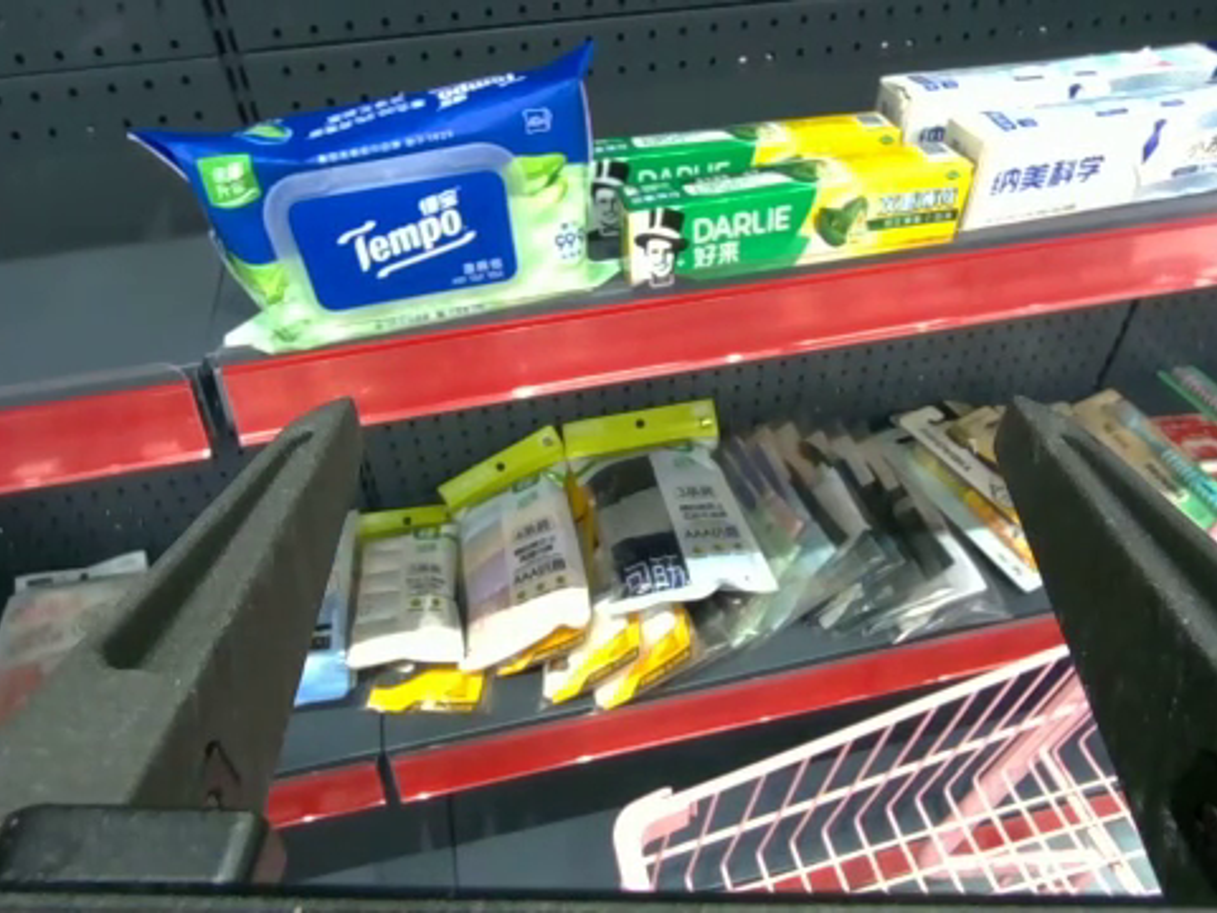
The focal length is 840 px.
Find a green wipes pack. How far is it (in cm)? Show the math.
Position in the image: (396, 204)
Opposite edges: (217, 240), (585, 170)
Span in pixels = sqrt((585 - 217)^2 + (240 - 170)^2) = 375 px
Physical span ≈ 16.1 cm
Depth = focal length * physical span / span in pixels = 840 * 16.1 / 375 = 36.1 cm
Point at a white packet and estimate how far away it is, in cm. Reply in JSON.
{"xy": [503, 495], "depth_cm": 80.2}
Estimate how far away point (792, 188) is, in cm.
41.0
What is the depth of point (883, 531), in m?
0.80
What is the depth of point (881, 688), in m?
0.77
